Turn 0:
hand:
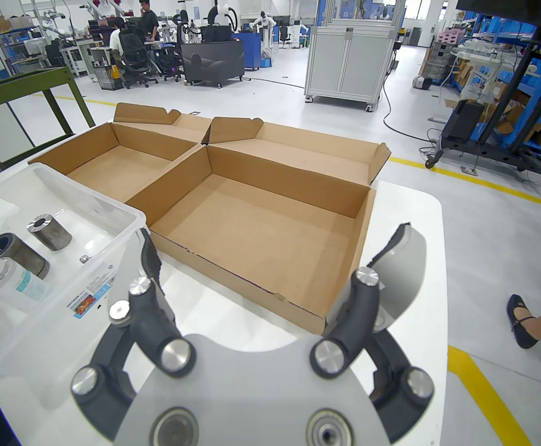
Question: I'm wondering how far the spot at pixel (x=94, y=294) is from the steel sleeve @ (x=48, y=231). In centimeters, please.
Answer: That's roughly 18 cm.

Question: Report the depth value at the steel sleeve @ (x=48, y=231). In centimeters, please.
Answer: Looks like 28 cm.

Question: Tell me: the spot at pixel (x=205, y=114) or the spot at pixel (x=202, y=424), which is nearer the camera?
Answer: The spot at pixel (x=202, y=424) is nearer.

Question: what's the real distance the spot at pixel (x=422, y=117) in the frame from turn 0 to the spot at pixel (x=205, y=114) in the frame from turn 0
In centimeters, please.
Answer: They're about 257 cm apart.

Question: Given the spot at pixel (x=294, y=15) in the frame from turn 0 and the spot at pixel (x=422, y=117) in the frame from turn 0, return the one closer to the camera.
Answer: Going with the spot at pixel (x=422, y=117) in the frame from turn 0.

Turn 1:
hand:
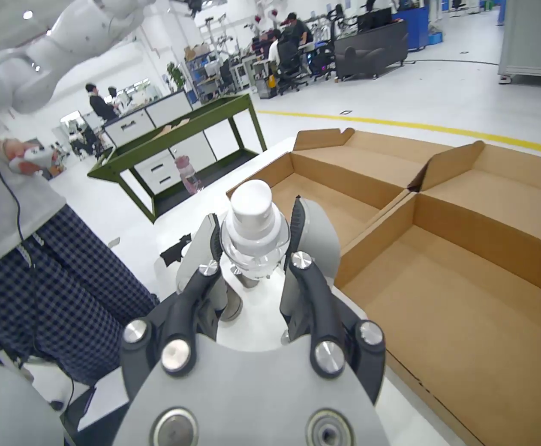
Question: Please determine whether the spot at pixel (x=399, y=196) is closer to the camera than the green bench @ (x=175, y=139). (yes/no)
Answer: Yes.

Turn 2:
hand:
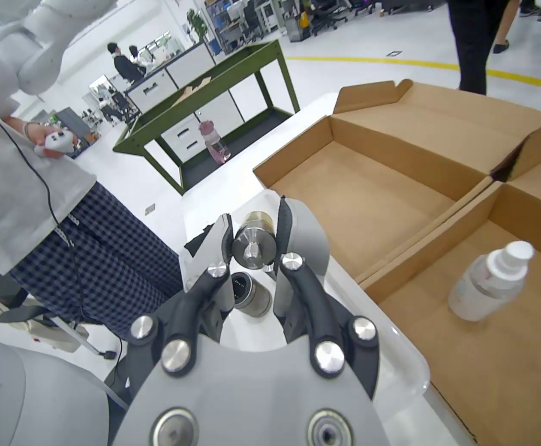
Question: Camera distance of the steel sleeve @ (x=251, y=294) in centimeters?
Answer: Around 28 cm.

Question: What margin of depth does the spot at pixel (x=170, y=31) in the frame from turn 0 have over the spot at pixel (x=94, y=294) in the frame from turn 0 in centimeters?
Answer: by 314 cm

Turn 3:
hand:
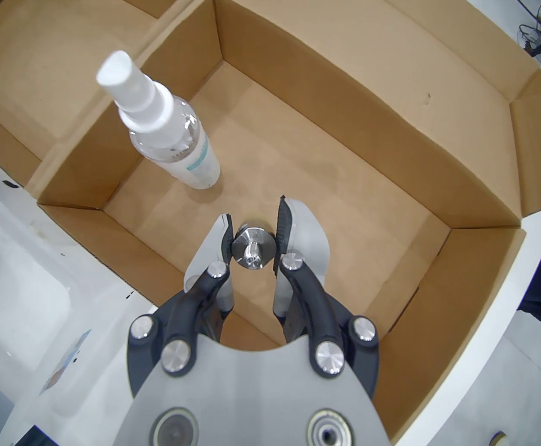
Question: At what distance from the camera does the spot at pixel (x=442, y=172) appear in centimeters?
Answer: Approximately 17 cm.

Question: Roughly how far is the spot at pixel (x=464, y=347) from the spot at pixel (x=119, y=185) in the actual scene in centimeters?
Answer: Straight line: 33 cm.

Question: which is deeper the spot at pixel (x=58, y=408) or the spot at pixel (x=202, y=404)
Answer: It would be the spot at pixel (x=58, y=408).

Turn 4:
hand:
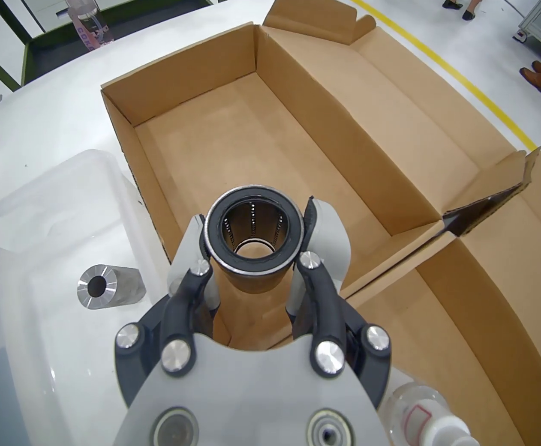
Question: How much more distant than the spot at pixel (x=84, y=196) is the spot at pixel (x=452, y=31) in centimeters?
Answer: I'd say 110 cm.

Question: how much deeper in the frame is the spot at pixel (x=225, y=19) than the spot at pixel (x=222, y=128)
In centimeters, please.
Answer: The gap is 7 cm.

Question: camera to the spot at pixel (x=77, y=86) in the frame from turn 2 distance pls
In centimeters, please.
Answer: That's 400 cm.

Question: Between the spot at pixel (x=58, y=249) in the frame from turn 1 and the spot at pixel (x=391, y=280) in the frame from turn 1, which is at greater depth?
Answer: That's the spot at pixel (x=58, y=249) in the frame from turn 1.

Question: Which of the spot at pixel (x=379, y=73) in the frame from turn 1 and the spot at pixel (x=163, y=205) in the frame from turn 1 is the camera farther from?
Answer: That's the spot at pixel (x=379, y=73) in the frame from turn 1.

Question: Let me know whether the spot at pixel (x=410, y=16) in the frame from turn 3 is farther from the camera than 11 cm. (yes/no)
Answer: Yes.

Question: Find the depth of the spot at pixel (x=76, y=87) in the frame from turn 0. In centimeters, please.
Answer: It's about 70 cm away.

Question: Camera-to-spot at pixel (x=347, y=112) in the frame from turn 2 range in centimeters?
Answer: Roughly 44 cm.

